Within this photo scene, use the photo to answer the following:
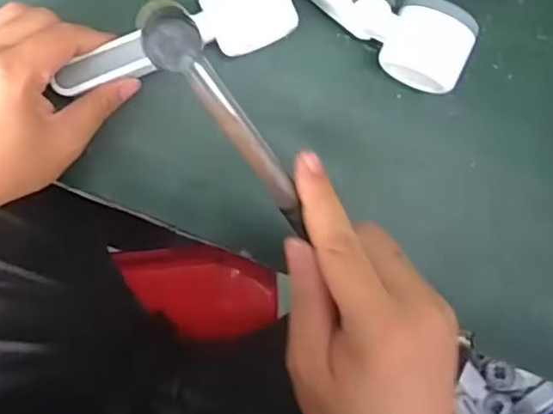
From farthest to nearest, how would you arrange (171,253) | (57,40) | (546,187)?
1. (171,253)
2. (546,187)
3. (57,40)

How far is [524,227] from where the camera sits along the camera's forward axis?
0.498 m

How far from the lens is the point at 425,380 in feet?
1.027

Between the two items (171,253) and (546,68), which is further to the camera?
(171,253)

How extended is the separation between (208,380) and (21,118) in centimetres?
26.4

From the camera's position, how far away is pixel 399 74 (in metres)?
0.442

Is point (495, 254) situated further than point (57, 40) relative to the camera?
Yes

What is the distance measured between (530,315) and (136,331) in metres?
0.322

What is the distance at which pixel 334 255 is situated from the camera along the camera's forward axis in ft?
0.984

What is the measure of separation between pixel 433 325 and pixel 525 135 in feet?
0.810

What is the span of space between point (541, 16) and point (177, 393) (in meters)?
0.419

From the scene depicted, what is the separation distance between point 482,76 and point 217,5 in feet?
0.727

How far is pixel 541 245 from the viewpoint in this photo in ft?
1.641

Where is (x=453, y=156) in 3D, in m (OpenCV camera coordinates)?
(0.143, -0.042, 0.488)

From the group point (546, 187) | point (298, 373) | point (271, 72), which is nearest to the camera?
point (298, 373)

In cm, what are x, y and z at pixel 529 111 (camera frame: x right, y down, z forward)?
(20.7, -7.9, 48.7)

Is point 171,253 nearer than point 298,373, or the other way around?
point 298,373

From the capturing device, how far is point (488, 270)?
1.642ft

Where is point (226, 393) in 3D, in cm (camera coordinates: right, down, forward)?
(-3.9, 14.5, 51.3)

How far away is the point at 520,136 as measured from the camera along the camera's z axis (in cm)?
49.0

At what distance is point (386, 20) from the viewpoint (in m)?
0.430

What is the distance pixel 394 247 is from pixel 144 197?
0.207 metres

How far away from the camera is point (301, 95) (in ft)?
1.498
